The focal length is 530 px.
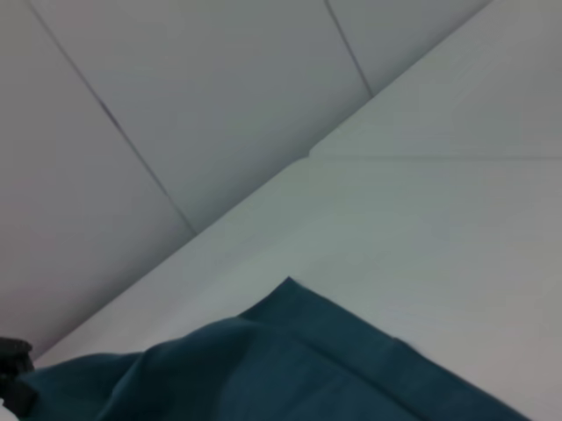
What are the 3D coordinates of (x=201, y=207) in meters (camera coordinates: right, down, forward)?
(-0.133, -0.010, 0.835)

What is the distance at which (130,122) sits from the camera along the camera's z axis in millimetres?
762

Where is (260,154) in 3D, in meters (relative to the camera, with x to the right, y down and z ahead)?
(-0.042, -0.097, 0.869)

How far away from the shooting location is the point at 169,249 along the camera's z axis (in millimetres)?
819

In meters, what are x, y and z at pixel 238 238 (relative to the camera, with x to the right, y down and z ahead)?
(-0.061, 0.031, 0.683)

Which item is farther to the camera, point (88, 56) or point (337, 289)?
point (88, 56)

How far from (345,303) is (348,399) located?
11.9cm

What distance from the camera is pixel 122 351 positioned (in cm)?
58.3

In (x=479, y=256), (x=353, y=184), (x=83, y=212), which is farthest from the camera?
(x=83, y=212)

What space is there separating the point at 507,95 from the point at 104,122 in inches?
20.55

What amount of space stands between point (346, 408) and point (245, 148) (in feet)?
1.929

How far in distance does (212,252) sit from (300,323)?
279 mm

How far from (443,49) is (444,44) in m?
0.036

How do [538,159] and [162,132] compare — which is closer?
[538,159]

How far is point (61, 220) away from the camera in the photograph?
736 millimetres

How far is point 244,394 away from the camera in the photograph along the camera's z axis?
37.0 cm

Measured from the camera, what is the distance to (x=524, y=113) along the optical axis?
558mm

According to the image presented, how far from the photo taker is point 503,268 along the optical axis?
37.3cm

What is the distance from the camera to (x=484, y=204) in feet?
1.484

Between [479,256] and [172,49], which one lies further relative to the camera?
[172,49]

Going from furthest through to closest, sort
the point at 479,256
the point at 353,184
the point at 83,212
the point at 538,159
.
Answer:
the point at 83,212
the point at 353,184
the point at 538,159
the point at 479,256

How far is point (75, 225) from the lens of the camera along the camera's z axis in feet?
2.448

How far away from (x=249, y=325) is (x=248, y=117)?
483 mm
